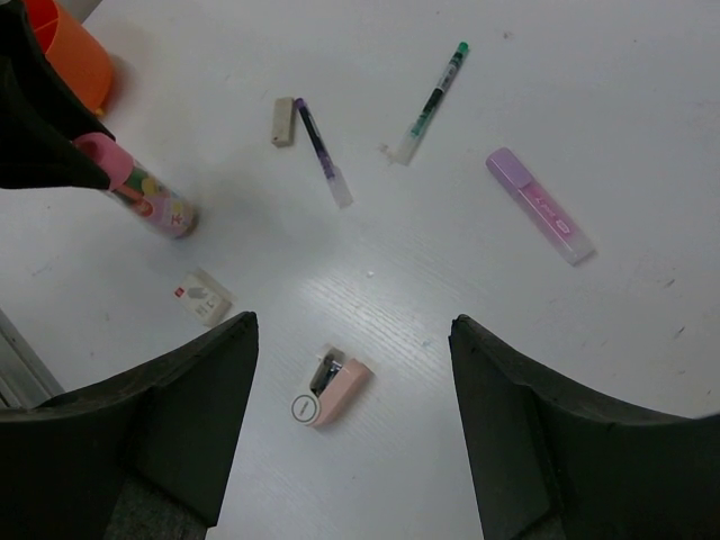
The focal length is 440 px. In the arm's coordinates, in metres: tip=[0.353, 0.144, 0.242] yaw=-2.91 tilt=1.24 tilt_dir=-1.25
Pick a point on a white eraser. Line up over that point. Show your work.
White eraser: pixel (204, 300)
Spot straight below the gripper: (439, 386)
Offset right in the picture ≈ -0.217 m
Offset up in the picture ≈ 0.081 m
Picture right, in the arm's axes = (cos(yaw), sin(yaw)) = (cos(-2.91), sin(-2.91)) = (-0.973, -0.230)
Picture up, in the arm's axes = (-sin(yaw), cos(yaw)) = (0.230, -0.973)
Move = offset right × picture right + offset up × picture up = -0.217 × (-0.973, -0.230) + 0.081 × (0.230, -0.973) = (0.230, -0.029) m
New position = tip + move = (0.353, 0.144) + (0.230, -0.029) = (0.583, 0.115) m
Length of the move = √(0.230² + (-0.029)²) = 0.232 m
Already lined up (within 0.02 m)? 0.232 ≥ 0.02, so no
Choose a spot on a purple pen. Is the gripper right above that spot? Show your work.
Purple pen: pixel (506, 168)
Spot straight below the gripper: (439, 386)
Offset right in the picture ≈ 0.069 m
Offset up in the picture ≈ 0.176 m
Picture right, in the arm's axes = (cos(yaw), sin(yaw)) = (cos(-2.91), sin(-2.91)) = (-0.973, -0.230)
Picture up, in the arm's axes = (-sin(yaw), cos(yaw)) = (0.230, -0.973)
Move = offset right × picture right + offset up × picture up = 0.069 × (-0.973, -0.230) + 0.176 × (0.230, -0.973) = (-0.027, -0.187) m
New position = tip + move = (0.353, 0.144) + (-0.027, -0.187) = (0.326, -0.043) m
Length of the move = √((-0.027)² + (-0.187)²) = 0.189 m
Lined up (within 0.02 m)? 0.189 ≥ 0.02, so no
